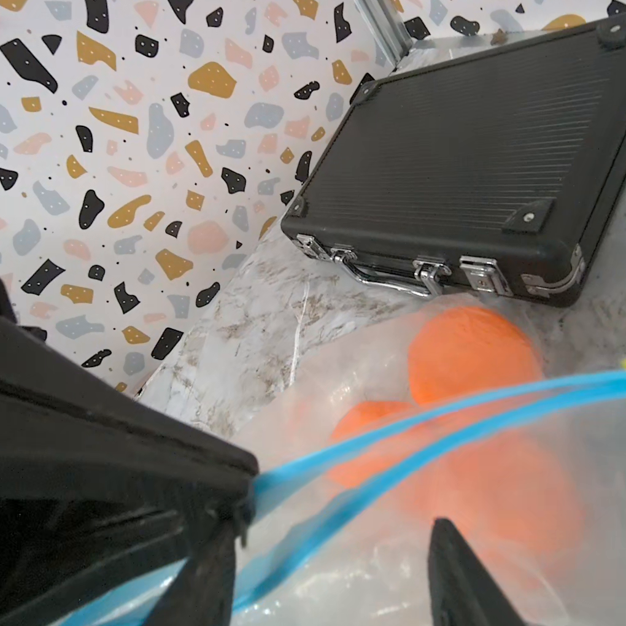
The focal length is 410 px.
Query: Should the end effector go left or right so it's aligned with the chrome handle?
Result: right
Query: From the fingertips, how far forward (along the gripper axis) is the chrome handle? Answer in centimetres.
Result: 24.1
